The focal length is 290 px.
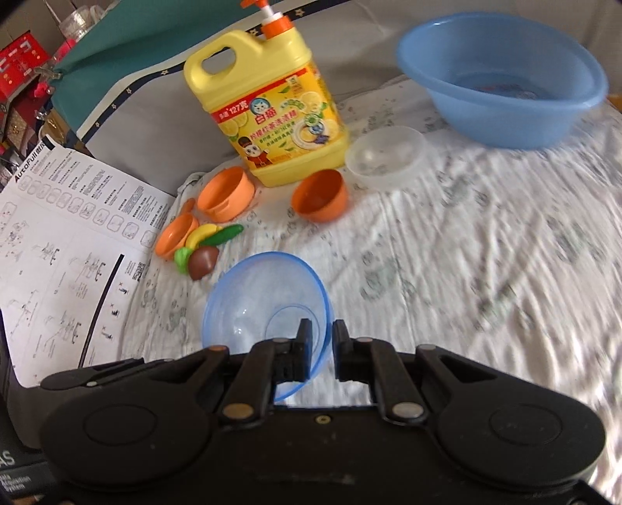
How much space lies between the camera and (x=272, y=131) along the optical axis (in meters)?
0.33

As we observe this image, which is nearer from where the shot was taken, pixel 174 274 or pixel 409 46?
pixel 409 46

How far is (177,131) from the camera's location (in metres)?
0.51

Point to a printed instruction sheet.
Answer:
(65, 241)

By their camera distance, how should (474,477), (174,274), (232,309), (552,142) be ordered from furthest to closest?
(174,274) → (552,142) → (232,309) → (474,477)

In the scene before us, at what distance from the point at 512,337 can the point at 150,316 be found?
46.7 cm

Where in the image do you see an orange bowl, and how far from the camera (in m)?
[321, 194], 0.337 m

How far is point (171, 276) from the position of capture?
414 millimetres

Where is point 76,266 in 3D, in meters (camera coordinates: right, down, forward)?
(-0.496, 0.019, 0.425)

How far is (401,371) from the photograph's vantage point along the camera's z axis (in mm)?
74

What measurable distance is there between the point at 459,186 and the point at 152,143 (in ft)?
2.00

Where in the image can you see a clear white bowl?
(385,155)

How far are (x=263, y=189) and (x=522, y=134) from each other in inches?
14.16

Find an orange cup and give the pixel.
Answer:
[227, 192]

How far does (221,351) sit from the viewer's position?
90mm

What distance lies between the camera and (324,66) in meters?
0.39

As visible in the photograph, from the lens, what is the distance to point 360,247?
292 mm

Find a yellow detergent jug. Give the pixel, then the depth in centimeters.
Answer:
[268, 113], 31.0 centimeters

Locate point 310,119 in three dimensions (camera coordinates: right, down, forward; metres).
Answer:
(-0.014, -0.164, 0.319)

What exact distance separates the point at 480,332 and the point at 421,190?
0.17 meters

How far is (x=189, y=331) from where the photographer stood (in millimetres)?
331

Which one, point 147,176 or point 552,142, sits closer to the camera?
point 552,142

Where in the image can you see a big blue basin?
(502, 78)
